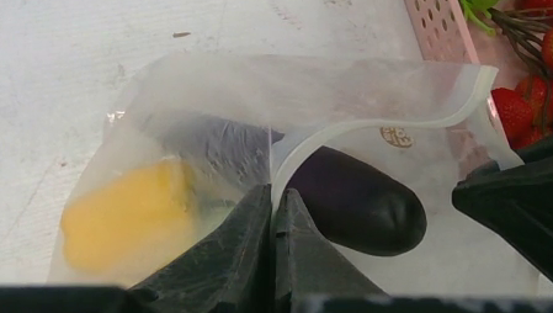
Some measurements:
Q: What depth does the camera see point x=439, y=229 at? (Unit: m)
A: about 0.385 m
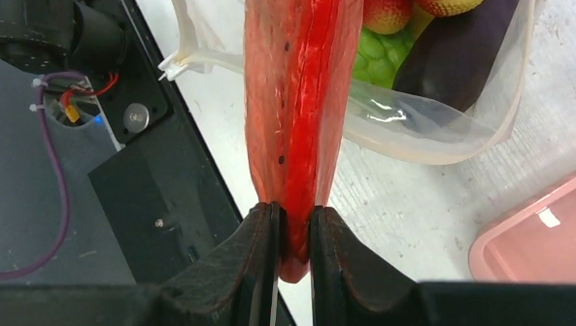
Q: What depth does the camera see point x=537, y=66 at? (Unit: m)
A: about 0.308 m
